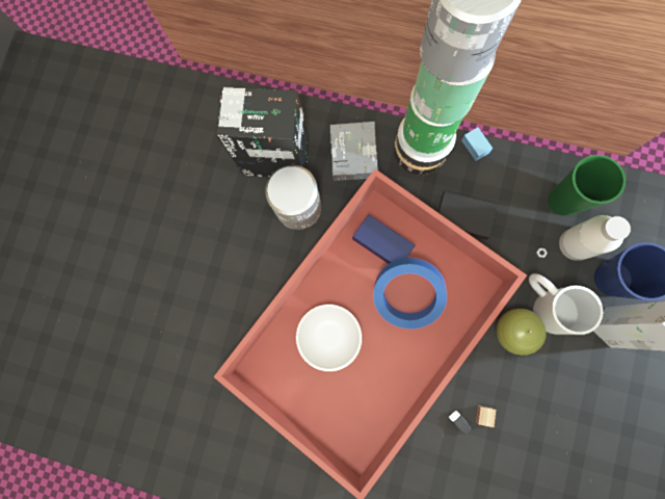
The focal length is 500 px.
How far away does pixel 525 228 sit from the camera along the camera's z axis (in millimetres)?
798

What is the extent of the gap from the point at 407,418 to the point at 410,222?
0.965 feet

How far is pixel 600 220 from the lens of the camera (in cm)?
69.5

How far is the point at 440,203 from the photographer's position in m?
0.81

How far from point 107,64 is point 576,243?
82.3cm

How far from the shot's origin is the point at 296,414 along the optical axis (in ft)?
2.50

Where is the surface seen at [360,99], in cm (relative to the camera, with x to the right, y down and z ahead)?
(8.3, -46.1, 154.9)

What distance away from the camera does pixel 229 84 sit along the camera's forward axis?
0.86m

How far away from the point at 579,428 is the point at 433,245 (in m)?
0.34

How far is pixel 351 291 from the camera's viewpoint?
78.9 centimetres

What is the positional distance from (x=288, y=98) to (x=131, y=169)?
0.34 m

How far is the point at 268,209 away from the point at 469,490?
1.701 feet

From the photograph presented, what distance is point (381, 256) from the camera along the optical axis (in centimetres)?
76.9

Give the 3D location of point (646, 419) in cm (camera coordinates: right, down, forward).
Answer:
(45.0, 24.4, 74.6)

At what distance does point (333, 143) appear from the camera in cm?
80.0

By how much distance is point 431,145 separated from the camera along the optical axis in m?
0.71

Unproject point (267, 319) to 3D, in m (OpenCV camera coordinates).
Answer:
(-0.096, 0.103, 0.736)

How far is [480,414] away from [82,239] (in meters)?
0.69
